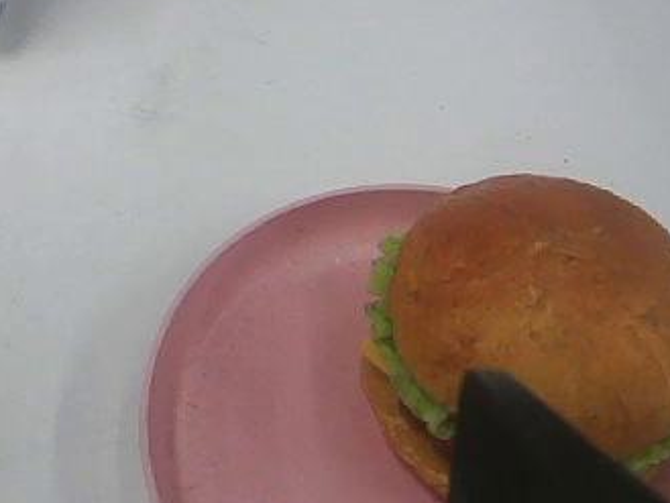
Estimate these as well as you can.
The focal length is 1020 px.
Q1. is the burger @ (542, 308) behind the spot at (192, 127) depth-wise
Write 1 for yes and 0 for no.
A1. 0

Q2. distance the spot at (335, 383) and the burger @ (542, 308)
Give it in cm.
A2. about 11.4 centimeters

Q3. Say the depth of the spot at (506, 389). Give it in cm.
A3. about 11.7 centimeters

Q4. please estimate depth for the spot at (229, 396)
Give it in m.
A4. about 0.403 meters

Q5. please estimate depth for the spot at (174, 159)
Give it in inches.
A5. about 19.0 inches

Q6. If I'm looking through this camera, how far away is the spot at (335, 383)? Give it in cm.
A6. about 41.0 centimeters

